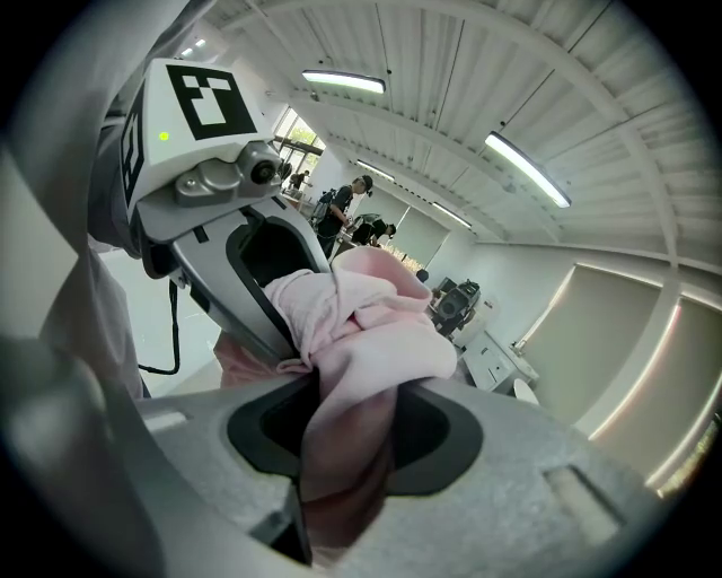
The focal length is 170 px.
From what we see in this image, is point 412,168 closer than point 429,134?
No

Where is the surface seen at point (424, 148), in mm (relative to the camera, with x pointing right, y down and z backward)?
(1218, -2465, -2462)

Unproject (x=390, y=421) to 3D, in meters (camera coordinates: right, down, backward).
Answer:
(0.016, 0.066, -0.068)

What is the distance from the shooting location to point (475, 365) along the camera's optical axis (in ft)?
6.925

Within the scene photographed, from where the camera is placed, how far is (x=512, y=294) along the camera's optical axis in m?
2.627

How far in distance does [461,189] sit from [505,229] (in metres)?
1.506

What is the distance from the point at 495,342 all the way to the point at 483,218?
2991 mm

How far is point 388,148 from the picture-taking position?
3.166m

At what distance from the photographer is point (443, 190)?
3.527 metres

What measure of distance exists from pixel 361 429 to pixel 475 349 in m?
3.096

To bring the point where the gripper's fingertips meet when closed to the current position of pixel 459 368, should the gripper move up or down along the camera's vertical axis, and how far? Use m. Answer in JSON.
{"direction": "down", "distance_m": 1.330}

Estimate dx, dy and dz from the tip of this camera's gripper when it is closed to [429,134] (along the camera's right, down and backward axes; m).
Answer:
(1.059, -2.246, -1.785)

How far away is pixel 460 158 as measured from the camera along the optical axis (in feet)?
6.181

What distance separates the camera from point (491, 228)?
3377 mm

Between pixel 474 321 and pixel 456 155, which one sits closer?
pixel 456 155

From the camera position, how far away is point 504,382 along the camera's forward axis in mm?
1521

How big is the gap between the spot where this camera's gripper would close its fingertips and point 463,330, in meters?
3.938

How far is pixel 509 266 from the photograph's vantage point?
3.049 m

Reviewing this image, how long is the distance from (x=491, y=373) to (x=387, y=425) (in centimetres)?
267.7

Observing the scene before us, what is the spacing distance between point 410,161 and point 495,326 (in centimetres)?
390.6

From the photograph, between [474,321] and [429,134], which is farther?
[474,321]

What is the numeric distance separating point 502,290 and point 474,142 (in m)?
2.846

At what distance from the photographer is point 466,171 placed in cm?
234.5

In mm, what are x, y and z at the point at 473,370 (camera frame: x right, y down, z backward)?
(1724, 1274, -2084)
